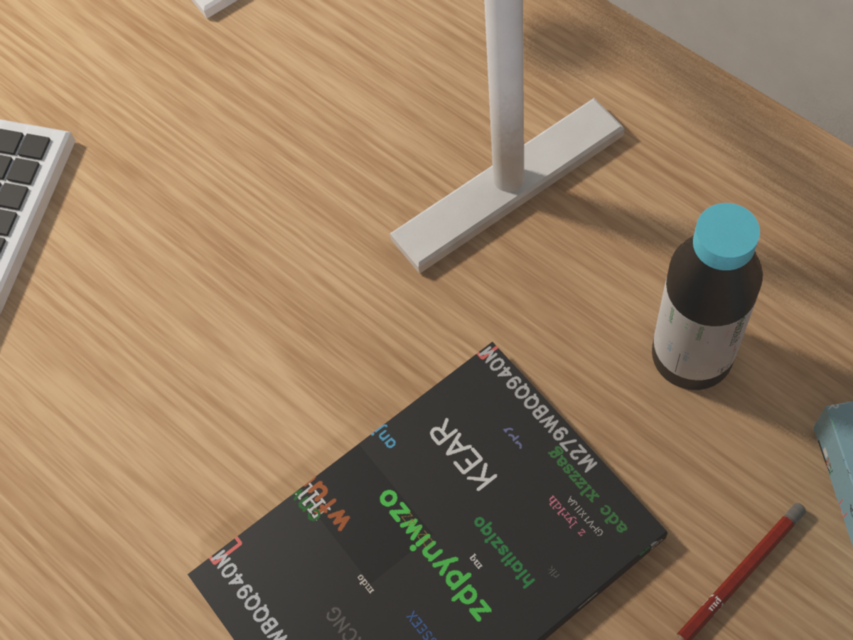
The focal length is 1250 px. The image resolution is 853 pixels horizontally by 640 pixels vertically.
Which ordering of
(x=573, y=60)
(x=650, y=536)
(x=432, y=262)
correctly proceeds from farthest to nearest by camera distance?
(x=573, y=60), (x=432, y=262), (x=650, y=536)

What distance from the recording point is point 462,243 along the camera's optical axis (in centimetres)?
76.6

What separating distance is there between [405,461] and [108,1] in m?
0.41

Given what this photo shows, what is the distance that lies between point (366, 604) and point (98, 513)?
167 mm

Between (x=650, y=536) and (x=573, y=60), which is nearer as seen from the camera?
(x=650, y=536)

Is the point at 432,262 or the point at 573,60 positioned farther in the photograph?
the point at 573,60

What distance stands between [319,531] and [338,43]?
0.34 metres

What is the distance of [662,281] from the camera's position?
748mm

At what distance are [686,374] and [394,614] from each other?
20.8cm

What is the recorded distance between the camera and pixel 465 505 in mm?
685

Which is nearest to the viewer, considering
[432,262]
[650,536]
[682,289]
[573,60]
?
[682,289]

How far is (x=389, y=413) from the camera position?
0.72 metres

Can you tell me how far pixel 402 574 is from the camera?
671 mm

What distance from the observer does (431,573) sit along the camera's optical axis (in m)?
0.67

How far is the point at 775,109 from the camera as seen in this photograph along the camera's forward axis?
31.29 inches

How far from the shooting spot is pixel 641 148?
0.79 metres

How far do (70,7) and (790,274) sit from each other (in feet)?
1.71

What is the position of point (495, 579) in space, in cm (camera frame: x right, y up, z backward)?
(3.7, -13.8, -66.6)

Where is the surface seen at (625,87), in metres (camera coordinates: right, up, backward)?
(0.129, 0.150, -0.810)

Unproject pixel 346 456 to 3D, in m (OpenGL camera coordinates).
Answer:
(-0.045, -0.077, -0.703)

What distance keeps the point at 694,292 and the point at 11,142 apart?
45.3 cm

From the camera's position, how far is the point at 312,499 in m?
0.69
